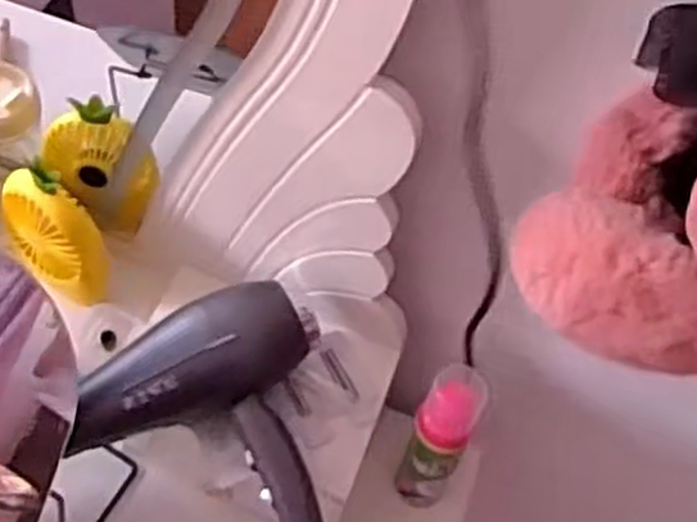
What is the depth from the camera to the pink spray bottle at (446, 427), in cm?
72.8
